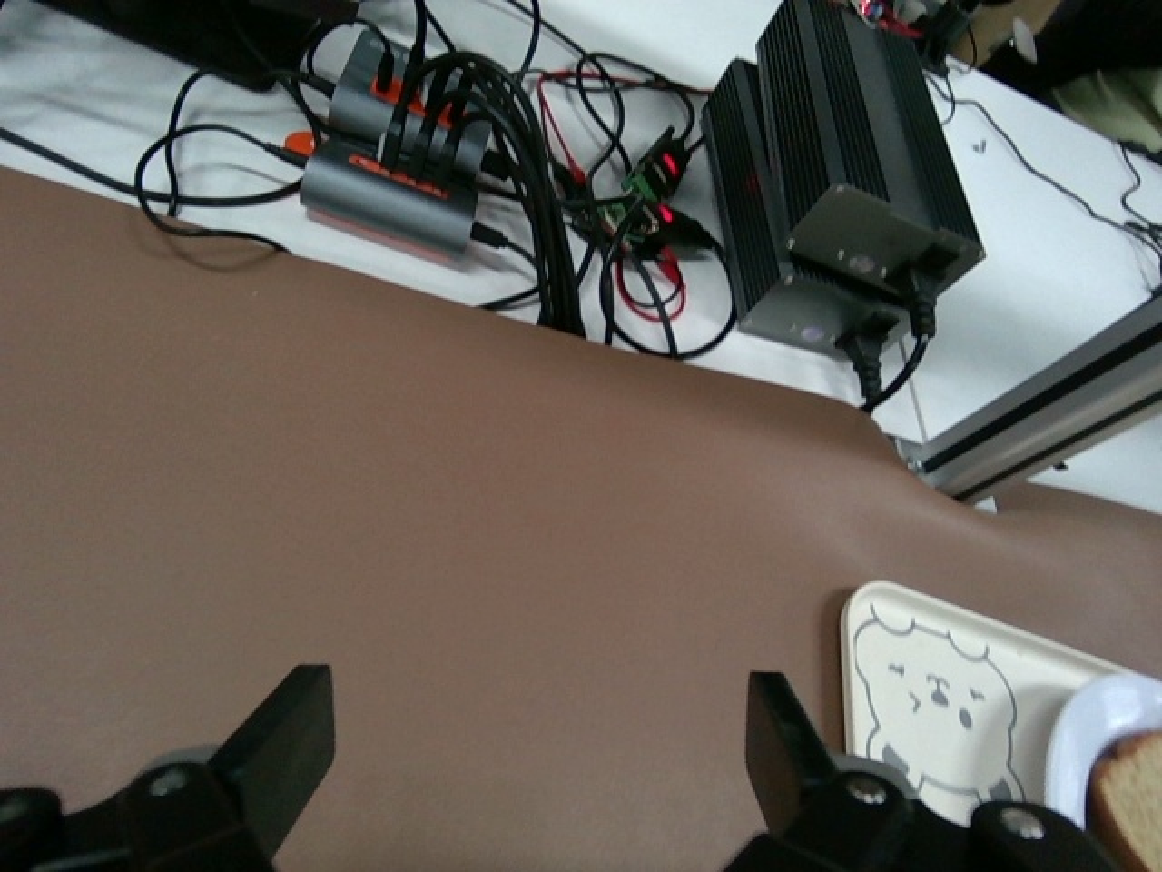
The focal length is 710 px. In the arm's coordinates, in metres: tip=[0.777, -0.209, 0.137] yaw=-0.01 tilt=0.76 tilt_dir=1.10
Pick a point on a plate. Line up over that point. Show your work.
Plate: pixel (1115, 707)
Going straight down, the gripper lands at: (424, 787)
Offset right in the picture: about 0.372 m
Offset up in the picture: about 0.048 m
Picture right, in the arm's axes = (cos(yaw), sin(yaw)) = (cos(-0.01), sin(-0.01)) = (1.000, -0.010)
Picture up, in the arm's axes = (-sin(yaw), cos(yaw)) = (0.010, 1.000)
Move = offset right * picture right + offset up * picture up = 0.372 * (1.000, -0.010) + 0.048 * (0.010, 1.000) = (0.372, 0.044) m
Goal = tip + move = (0.777, -0.209) + (0.372, 0.044) = (1.149, -0.165) m
Length of the move = sqrt(0.372^2 + 0.044^2) = 0.375 m
Lined up to begin with (within 0.02 m)? 0.375 >= 0.02, so no
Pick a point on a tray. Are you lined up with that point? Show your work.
Tray: pixel (957, 694)
Going straight down, the gripper lands at: (424, 787)
Offset right in the picture: about 0.294 m
Offset up in the picture: about 0.057 m
Picture right, in the arm's axes = (cos(yaw), sin(yaw)) = (cos(-0.01), sin(-0.01)) = (1.000, -0.010)
Picture up, in the arm's axes = (-sin(yaw), cos(yaw)) = (0.010, 1.000)
Move = offset right * picture right + offset up * picture up = 0.294 * (1.000, -0.010) + 0.057 * (0.010, 1.000) = (0.295, 0.054) m
Goal = tip + move = (0.777, -0.209) + (0.295, 0.054) = (1.072, -0.155) m
Length of the move = sqrt(0.295^2 + 0.054^2) = 0.300 m
Lined up (within 0.02 m)? 0.300 >= 0.02, so no
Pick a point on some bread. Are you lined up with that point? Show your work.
Bread: pixel (1128, 776)
Going straight down, the gripper lands at: (424, 787)
Offset right in the picture: about 0.354 m
Offset up in the picture: about 0.013 m
Picture right, in the arm's axes = (cos(yaw), sin(yaw)) = (cos(-0.01), sin(-0.01)) = (1.000, -0.010)
Picture up, in the arm's axes = (-sin(yaw), cos(yaw)) = (0.010, 1.000)
Move = offset right * picture right + offset up * picture up = 0.354 * (1.000, -0.010) + 0.013 * (0.010, 1.000) = (0.354, 0.009) m
Goal = tip + move = (0.777, -0.209) + (0.354, 0.009) = (1.131, -0.200) m
Length of the move = sqrt(0.354^2 + 0.009^2) = 0.354 m
Lined up (within 0.02 m)? 0.354 >= 0.02, so no
